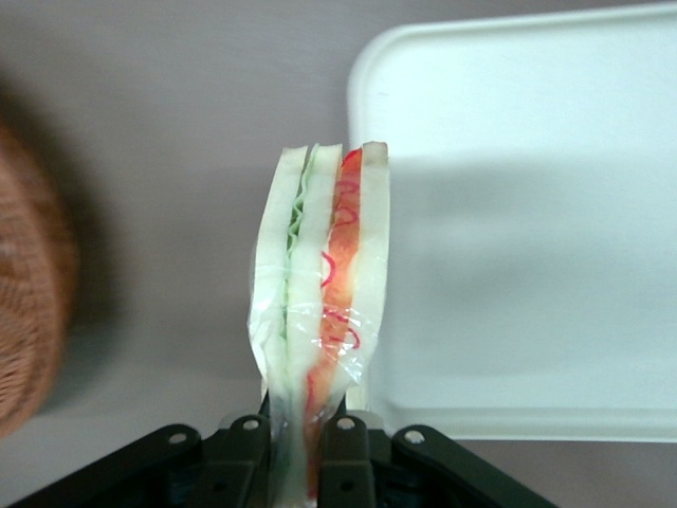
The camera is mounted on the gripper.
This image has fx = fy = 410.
[request] please estimate depth for the tray near [550, 138]
(Use 'N/A' if it's out of view.)
[reply] 9.1 inches.
[request] Give the depth of the spot at pixel [328, 464] relative to the camera.
[reply] 3.7 inches.
[request] Where in the image can you see the sandwich? (Use 'N/A' if it's out of view.)
[reply] [319, 318]
[request] What's the depth of the spot at pixel [225, 232] in this frame?
[reply] 10.7 inches.
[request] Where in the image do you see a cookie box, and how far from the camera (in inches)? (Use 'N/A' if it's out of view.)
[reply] N/A
